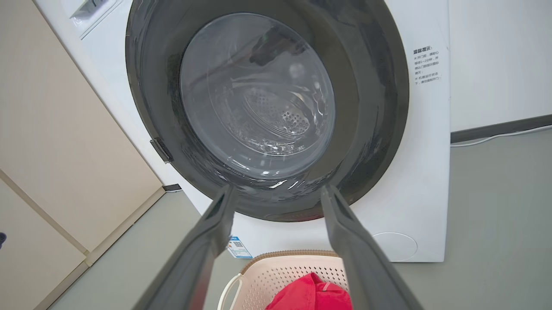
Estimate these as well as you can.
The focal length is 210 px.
Prompt: Depth estimate for the basket, please. Answer 'NOT_FOUND' if you can't see it.
Response: Roughly 48.6 cm

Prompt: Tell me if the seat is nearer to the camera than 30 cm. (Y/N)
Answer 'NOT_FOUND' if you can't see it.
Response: NOT_FOUND

